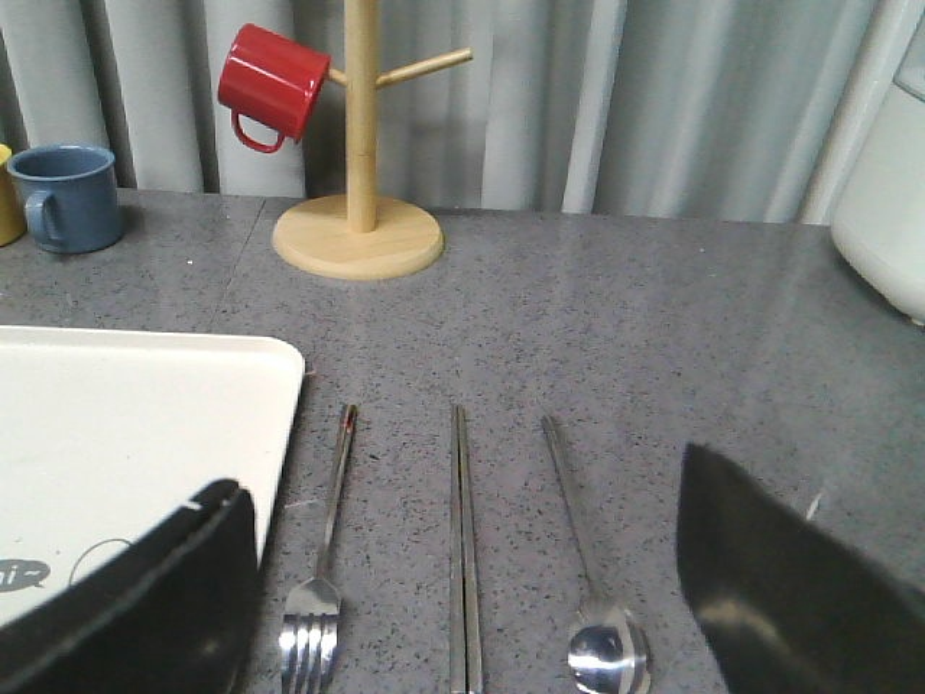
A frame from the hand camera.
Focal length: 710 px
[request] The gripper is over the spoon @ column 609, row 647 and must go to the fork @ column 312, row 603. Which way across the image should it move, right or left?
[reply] left
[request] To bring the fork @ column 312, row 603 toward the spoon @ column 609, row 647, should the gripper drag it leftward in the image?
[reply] no
